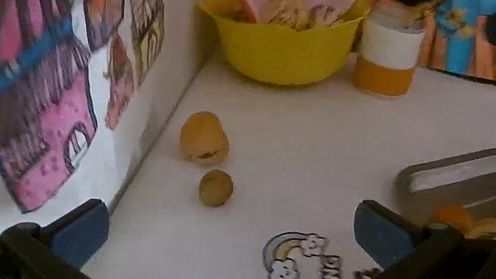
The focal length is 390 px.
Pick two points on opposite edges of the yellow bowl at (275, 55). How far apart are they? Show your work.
Real size: about 16.4 cm
Edges: (217, 27), (353, 44)
Size in pixels = sqrt((353 - 217)^2 + (44 - 27)^2) = 137 px
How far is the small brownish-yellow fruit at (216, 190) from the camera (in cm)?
30.6
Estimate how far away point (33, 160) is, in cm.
16.7
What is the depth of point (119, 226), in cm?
26.9
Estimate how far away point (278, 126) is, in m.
0.400
